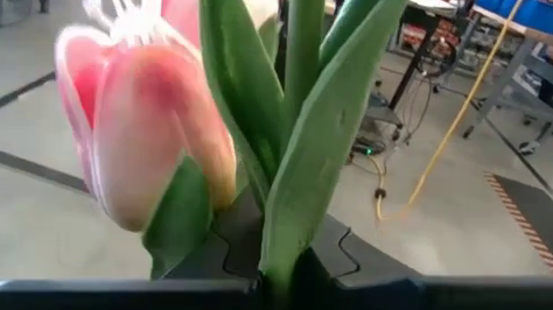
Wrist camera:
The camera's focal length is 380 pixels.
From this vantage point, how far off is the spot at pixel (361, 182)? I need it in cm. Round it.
approx. 231 centimetres
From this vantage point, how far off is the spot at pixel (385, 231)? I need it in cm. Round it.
approx. 199 centimetres
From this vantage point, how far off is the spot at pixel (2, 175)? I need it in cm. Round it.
approx. 147 centimetres
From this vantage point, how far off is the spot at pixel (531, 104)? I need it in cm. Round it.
approx. 355 centimetres
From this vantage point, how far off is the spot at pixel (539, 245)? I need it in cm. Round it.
approx. 232 centimetres
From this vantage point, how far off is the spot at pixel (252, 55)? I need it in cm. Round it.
approx. 8 centimetres
